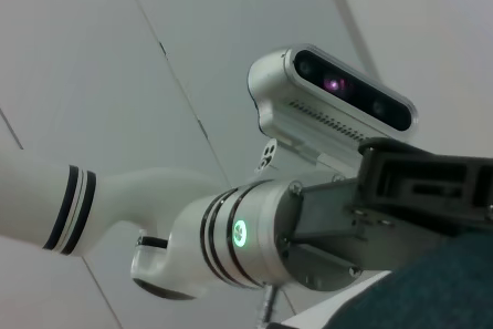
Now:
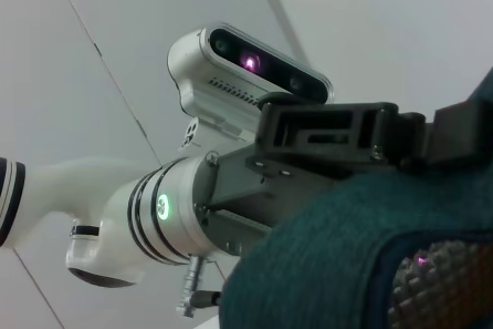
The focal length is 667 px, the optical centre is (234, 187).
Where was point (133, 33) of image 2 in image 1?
[198, 34]
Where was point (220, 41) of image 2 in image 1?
[304, 63]
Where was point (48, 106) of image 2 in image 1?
[112, 105]
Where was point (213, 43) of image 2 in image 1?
[298, 65]
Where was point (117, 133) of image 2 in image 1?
[179, 133]
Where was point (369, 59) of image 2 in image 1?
[441, 66]
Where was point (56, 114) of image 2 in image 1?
[120, 112]
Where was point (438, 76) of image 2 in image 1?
out of view
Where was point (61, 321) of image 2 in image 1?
[117, 317]
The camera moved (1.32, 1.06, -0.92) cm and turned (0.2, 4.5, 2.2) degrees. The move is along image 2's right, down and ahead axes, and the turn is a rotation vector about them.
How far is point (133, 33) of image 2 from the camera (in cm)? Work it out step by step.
In image 1: (198, 34)
Lens distortion: small
Corrected for the turn = (198, 34) rotated by (-0.2, -4.5, -2.2) degrees = (139, 38)
Disparity in x = 139 - 133 = 6 px, too small to triangulate
Depth: about 129.1 cm
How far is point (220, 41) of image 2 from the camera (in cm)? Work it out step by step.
In image 1: (304, 63)
Lens distortion: small
Corrected for the turn = (304, 63) rotated by (-0.2, -4.5, -2.2) degrees = (247, 64)
Disparity in x = 247 - 220 = 27 px
Pixels from centre = 247 - 234 = 13 px
Depth = (focal length * move right - pixels from centre * move ahead) / disparity = (667 * 1.32 - 13 * (-0.92)) / 27 = (880.44 - (-11.96)) / 27 = 892.4 / 27 = 33.1 cm
